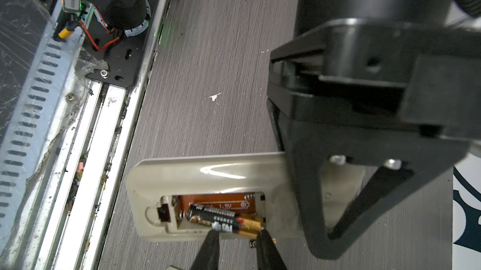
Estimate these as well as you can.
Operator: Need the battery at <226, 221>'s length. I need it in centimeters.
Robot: 4.1 cm
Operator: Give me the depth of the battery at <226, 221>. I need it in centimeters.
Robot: 10.4 cm
